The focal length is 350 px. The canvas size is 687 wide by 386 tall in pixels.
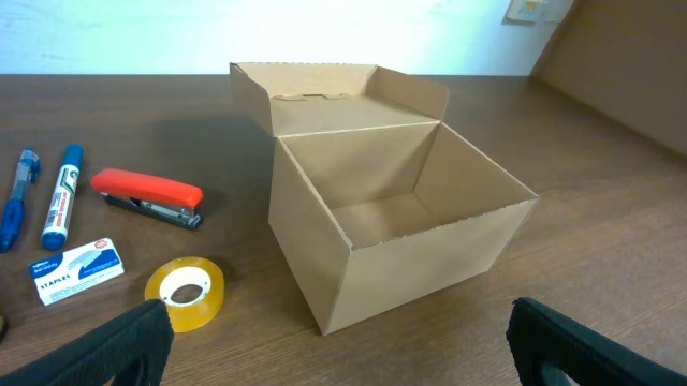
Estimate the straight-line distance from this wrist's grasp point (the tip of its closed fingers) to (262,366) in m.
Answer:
0.184

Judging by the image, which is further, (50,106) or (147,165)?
(50,106)

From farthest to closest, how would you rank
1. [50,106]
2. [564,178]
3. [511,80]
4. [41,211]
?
[511,80] → [564,178] → [50,106] → [41,211]

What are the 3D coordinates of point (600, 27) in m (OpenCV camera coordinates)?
(0.627, -0.407, 0.842)

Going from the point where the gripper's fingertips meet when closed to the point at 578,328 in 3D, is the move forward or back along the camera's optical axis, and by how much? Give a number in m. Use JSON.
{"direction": "back", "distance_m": 0.022}

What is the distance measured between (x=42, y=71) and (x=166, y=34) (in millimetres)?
174

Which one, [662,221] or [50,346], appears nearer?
[50,346]

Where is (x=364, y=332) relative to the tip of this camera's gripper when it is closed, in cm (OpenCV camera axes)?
(1.7, 7.9, 18.6)

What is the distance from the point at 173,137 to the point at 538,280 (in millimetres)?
451

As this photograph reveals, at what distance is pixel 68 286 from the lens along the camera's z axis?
24.9 cm

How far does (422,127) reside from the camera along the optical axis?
367mm

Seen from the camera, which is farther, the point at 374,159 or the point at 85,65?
the point at 85,65

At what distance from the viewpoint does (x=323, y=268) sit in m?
0.248

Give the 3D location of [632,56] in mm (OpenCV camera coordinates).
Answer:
(665, -317, 793)

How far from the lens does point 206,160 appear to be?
410 mm

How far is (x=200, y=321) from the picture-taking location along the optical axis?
25.6cm

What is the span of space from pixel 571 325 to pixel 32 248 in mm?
364

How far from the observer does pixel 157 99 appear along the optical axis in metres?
0.491

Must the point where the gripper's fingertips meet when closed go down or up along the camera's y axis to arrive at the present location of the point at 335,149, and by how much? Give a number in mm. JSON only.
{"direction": "up", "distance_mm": 76}

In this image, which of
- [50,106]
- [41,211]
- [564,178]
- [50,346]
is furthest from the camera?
[564,178]

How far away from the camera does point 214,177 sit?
38.9 centimetres

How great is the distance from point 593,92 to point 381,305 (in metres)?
0.905

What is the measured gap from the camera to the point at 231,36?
567 mm

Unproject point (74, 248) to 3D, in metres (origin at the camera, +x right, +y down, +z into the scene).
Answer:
(-0.224, 0.045, 0.286)

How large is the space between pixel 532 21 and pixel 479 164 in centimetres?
74.2

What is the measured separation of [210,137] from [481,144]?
0.426m

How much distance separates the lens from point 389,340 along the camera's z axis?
11.02 inches
